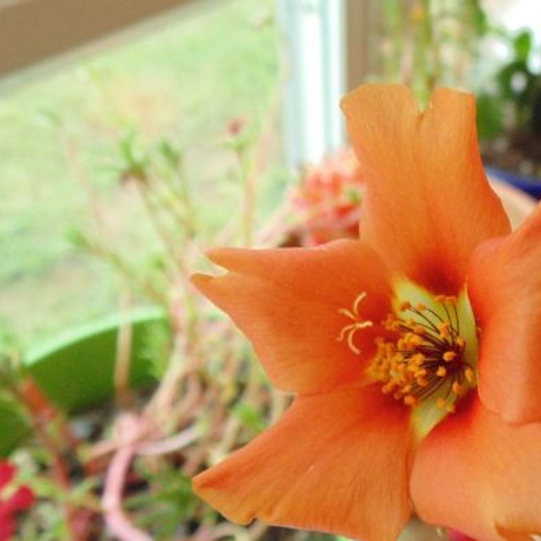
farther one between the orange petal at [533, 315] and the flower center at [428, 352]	flower center
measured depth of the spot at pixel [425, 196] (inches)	4.9
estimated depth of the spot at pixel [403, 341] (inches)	5.4
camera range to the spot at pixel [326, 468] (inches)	4.9
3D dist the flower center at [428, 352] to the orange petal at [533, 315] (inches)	1.1
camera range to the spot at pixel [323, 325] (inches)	5.2
